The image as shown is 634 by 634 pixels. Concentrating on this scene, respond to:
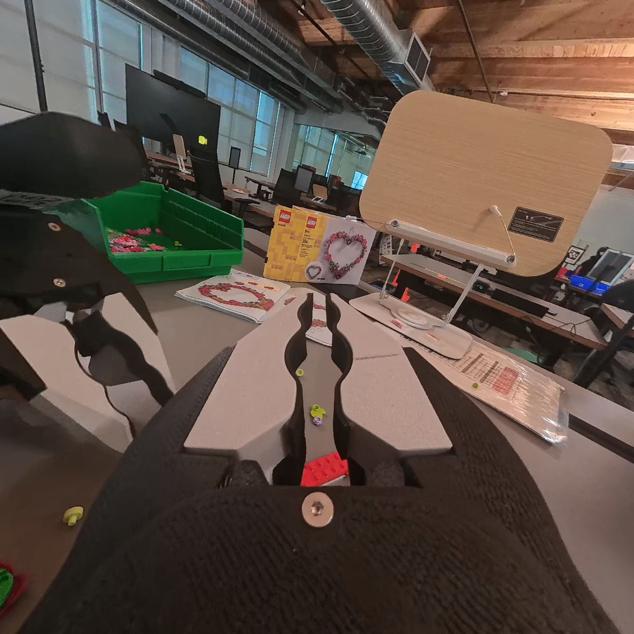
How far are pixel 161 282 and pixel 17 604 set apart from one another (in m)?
0.364

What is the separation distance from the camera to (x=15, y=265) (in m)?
0.149

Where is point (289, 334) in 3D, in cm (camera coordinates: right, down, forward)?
(-1.0, 0.7, 10.3)

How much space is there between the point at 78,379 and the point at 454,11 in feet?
18.349

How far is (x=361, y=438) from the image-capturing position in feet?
0.223

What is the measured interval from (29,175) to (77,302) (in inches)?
3.27

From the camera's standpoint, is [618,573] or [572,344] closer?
[618,573]

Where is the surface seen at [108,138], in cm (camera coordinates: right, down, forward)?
(-10.0, -8.5, 13.3)

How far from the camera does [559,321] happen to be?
1.407m

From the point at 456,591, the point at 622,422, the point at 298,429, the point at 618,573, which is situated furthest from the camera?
the point at 622,422

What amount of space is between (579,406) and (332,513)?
549mm

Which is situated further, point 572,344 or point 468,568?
point 572,344

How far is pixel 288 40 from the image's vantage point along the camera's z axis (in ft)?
15.447

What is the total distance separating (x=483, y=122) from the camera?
1.448ft

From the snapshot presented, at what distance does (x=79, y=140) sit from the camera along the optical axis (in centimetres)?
12.1

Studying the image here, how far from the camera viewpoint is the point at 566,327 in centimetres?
132.4

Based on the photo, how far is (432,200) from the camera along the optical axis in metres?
0.467

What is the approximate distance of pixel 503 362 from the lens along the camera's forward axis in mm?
482

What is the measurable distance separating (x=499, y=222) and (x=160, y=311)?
0.527 metres

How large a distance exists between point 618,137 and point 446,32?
3909mm

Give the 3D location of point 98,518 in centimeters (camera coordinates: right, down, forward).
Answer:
(-4.2, 3.9, 5.3)

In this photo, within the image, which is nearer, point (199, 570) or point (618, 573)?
point (199, 570)

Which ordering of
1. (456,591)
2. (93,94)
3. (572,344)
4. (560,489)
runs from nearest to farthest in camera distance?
(456,591) → (560,489) → (572,344) → (93,94)
